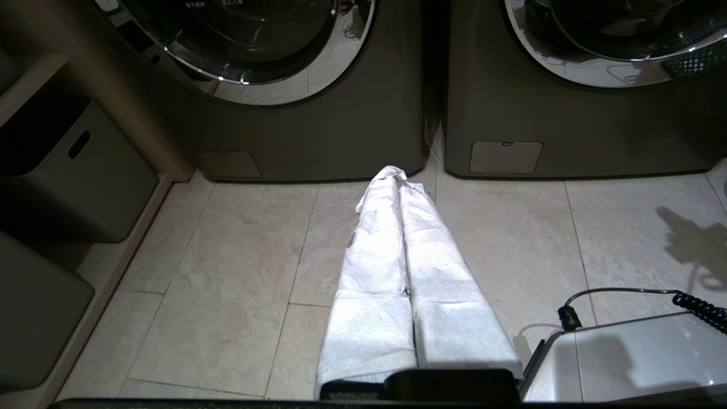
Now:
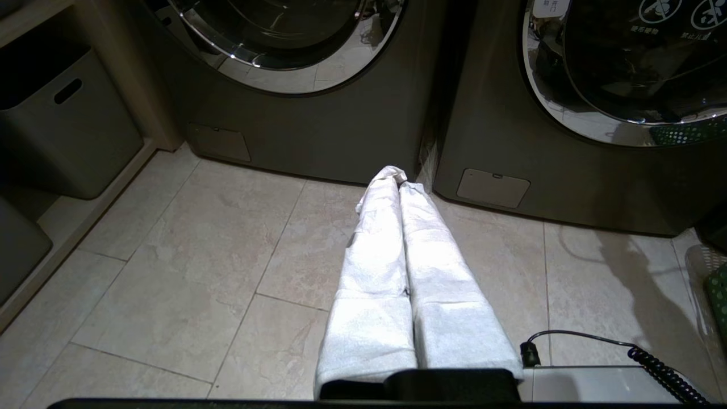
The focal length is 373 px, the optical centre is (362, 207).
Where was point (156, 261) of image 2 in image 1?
[191, 289]
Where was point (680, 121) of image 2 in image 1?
[691, 49]
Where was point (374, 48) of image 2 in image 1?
[359, 40]
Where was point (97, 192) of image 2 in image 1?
[125, 233]
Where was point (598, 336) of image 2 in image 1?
[641, 287]
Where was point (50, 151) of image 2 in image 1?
[74, 203]
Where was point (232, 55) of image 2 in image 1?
[220, 78]
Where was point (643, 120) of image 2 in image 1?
[647, 56]
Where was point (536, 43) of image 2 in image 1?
[521, 1]
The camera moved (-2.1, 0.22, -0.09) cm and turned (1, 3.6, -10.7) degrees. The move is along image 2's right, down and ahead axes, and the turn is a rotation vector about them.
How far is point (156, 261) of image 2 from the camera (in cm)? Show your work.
Same point in image 1: (191, 289)
Lens distortion: small
Without the rotation = (191, 289) rotated by (-1, -3.6, 10.7) degrees = (148, 262)
Parallax in x = 148 - 156 = -8 px, too small to triangulate
Estimated depth ≈ 96.9 cm
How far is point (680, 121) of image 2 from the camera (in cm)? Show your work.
Same point in image 1: (691, 49)
Lens distortion: small
Without the rotation = (691, 49) rotated by (-1, -3.6, 10.7) degrees = (671, 122)
Parallax in x = 671 - 680 = -9 px, too small to triangulate
Estimated depth ≈ 71.3 cm
